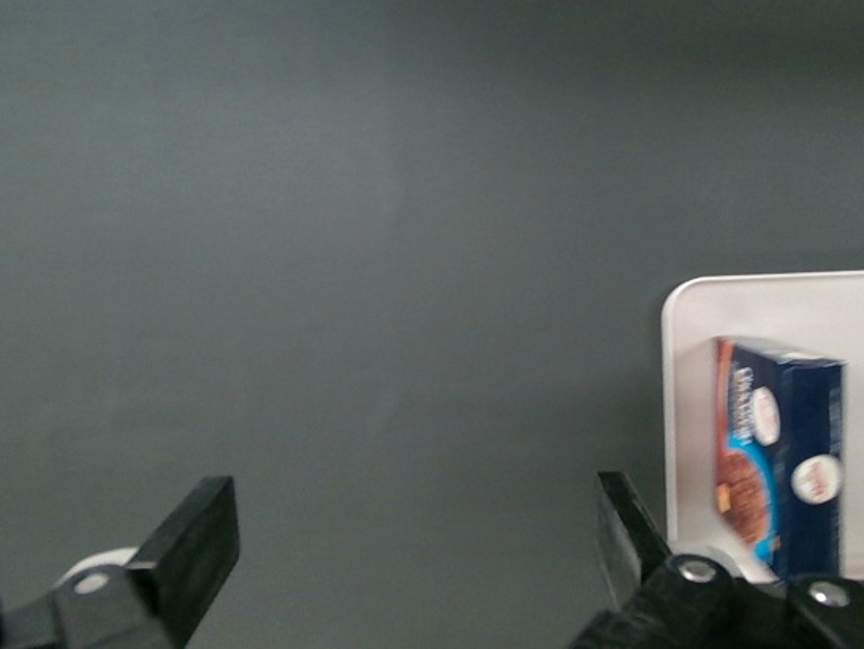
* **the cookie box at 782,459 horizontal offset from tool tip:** Right by 0.235 metres
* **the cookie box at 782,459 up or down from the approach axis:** Down
